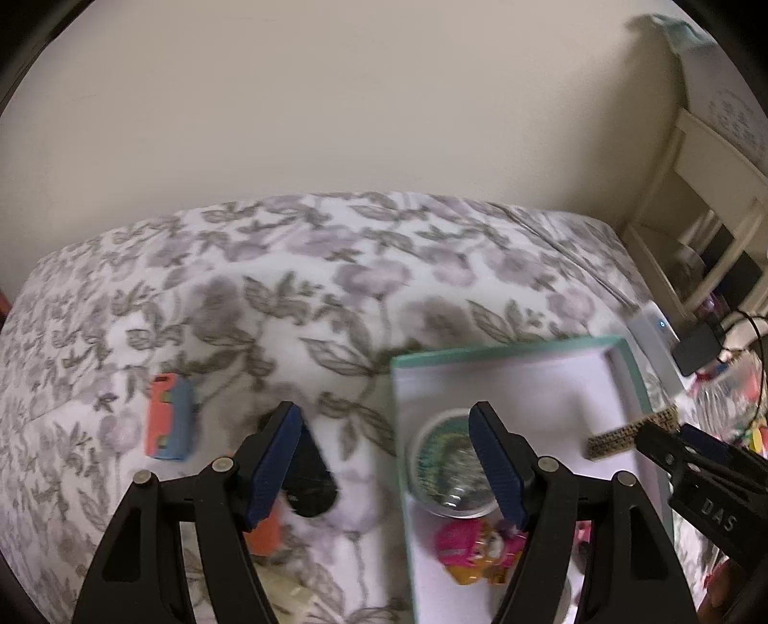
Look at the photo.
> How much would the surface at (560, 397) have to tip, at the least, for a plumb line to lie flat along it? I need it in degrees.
90 degrees
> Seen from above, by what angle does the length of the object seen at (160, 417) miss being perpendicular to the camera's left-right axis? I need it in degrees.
10 degrees
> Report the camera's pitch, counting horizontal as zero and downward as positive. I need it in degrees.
54 degrees
